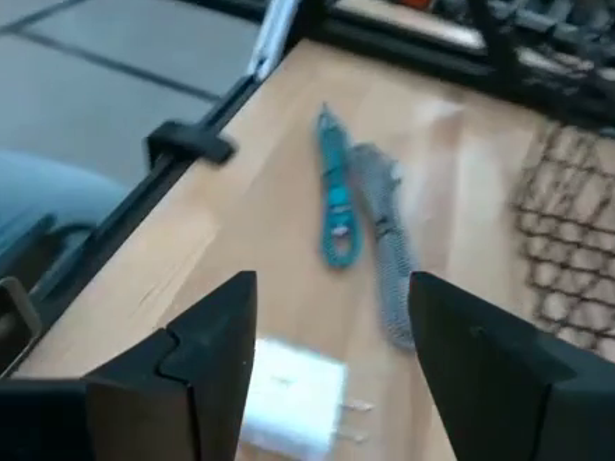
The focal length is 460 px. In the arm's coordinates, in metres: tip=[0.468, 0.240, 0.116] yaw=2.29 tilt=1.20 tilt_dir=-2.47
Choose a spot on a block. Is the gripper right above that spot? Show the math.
Block: pixel (294, 394)
Going straight down, the gripper lands at: (284, 446)
Error right in the picture ~ 0.003 m
Error up in the picture ~ 0.017 m
Picture right, in the arm's axes = (cos(yaw), sin(yaw)) = (cos(2.29), sin(2.29)) = (-0.659, 0.752)
Picture up, in the arm's axes = (-sin(yaw), cos(yaw)) = (-0.752, -0.659)
Move = error right * picture right + error up * picture up = 0.003 * (-0.659, 0.752) + 0.017 * (-0.752, -0.659) = (-0.015, -0.009) m
Goal = tip + move = (0.468, 0.240) + (-0.015, -0.009) = (0.453, 0.231) m
Length of the move = sqrt((-0.015)**2 + (-0.009)**2) = 0.017 m
Lined up (within 0.02 m)? 0.017 < 0.02, so yes
